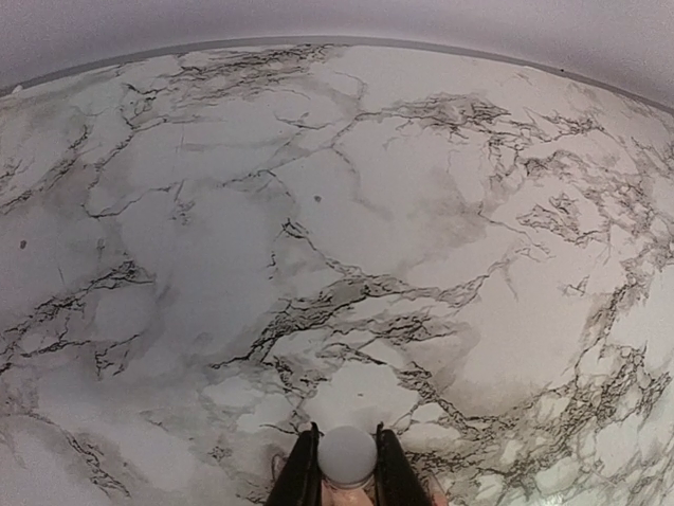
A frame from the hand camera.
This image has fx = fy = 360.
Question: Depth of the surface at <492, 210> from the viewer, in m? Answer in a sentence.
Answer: The distance between the lens and the surface at <492, 210> is 0.216m.

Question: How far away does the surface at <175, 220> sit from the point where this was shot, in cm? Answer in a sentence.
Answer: The estimated depth of the surface at <175, 220> from the camera is 17.6cm.

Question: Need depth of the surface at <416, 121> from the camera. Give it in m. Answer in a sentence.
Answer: The distance between the lens and the surface at <416, 121> is 0.228m.

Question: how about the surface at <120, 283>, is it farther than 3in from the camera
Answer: yes

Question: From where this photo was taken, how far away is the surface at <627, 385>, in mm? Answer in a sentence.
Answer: The surface at <627, 385> lies at roughly 194mm from the camera.

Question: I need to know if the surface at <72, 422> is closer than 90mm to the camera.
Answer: no

